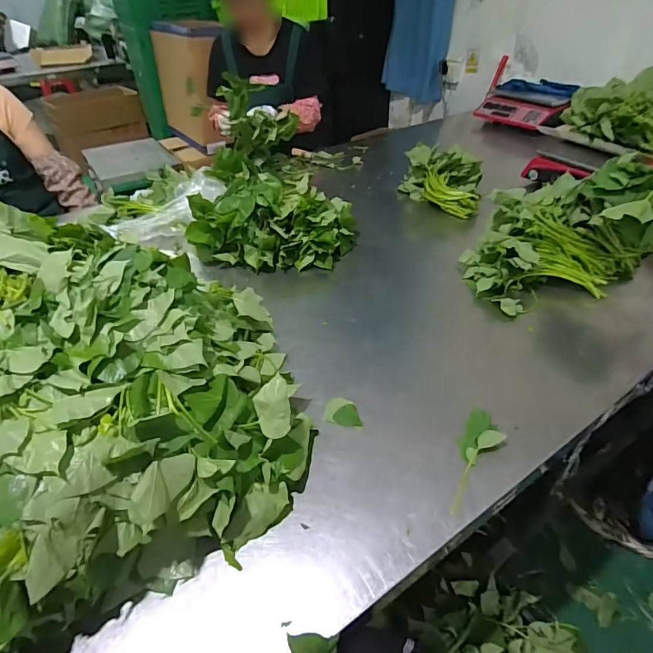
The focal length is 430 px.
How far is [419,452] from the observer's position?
0.594 m

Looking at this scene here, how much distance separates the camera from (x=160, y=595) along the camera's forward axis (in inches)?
18.50

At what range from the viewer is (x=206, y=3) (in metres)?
2.161

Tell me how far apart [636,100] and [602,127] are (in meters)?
0.098

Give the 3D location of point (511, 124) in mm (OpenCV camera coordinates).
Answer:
(679, -742, 1571)

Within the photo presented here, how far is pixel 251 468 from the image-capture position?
0.510 m

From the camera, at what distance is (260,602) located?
1.533 feet

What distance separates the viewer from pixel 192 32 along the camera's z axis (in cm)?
183.4

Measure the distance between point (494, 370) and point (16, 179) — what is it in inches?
57.14

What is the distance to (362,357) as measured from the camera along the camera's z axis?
0.748 m

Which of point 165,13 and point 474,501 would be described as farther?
point 165,13

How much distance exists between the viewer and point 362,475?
574 millimetres

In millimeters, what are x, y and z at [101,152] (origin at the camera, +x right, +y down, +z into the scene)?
(-1112, -857, 2109)

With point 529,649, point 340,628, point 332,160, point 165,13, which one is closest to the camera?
point 340,628

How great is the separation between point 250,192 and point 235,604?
2.571ft

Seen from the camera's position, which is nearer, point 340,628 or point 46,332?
point 340,628

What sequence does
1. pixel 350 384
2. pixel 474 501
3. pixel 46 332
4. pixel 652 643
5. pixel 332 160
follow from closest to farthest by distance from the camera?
pixel 46 332 → pixel 474 501 → pixel 350 384 → pixel 652 643 → pixel 332 160

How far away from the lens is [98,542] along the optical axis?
422 mm

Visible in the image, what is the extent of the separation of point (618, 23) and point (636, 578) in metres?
1.778

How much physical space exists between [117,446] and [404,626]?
74.2 cm

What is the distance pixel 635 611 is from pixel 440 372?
99.6cm

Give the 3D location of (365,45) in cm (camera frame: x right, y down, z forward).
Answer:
(19.6, -140.9, 214.1)
